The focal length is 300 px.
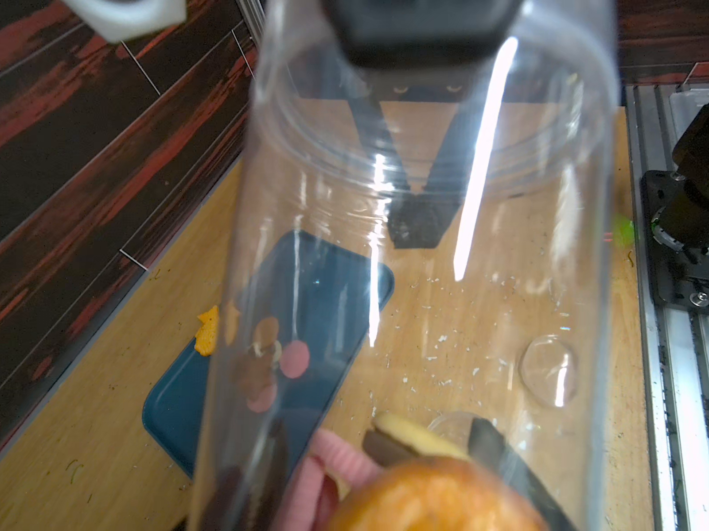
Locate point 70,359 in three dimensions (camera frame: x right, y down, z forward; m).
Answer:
(-0.431, 0.134, 0.482)

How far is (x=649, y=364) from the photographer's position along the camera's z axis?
28.2 centimetres

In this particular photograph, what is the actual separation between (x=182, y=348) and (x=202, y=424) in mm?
114

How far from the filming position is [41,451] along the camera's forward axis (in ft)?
1.325

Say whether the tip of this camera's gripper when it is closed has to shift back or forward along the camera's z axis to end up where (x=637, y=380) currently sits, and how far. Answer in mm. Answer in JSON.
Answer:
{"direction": "forward", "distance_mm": 186}

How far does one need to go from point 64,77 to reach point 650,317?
2.533 ft

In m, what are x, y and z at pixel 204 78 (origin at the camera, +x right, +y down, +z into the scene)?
(-0.286, -0.337, 0.594)

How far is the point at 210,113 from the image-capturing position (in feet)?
2.025

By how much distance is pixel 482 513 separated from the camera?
62 mm

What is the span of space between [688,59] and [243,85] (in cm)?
81.6

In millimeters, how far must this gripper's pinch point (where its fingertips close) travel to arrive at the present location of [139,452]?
410

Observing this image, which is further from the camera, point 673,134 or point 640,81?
point 640,81

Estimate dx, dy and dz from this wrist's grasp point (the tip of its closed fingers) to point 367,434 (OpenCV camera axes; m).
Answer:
(-0.003, -0.013, -0.023)

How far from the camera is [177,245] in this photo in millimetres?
552

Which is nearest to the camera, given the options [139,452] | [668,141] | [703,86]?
[139,452]

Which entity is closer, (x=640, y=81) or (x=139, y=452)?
(x=139, y=452)

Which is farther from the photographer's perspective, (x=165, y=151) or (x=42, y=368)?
(x=165, y=151)

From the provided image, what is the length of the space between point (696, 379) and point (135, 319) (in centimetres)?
70.5

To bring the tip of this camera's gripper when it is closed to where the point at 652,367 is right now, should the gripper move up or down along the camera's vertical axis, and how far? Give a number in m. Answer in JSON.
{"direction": "down", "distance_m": 0.045}

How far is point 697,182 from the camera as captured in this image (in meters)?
0.269

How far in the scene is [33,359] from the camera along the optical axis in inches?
17.49

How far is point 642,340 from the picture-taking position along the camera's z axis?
298mm

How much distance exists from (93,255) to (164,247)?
4.21 inches

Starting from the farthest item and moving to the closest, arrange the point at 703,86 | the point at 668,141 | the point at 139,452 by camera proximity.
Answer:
the point at 703,86
the point at 668,141
the point at 139,452

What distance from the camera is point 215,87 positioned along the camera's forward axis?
24.35 inches

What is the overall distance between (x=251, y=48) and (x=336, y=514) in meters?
0.829

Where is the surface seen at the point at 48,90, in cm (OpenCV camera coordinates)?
(-39.2, -21.2, 41.4)
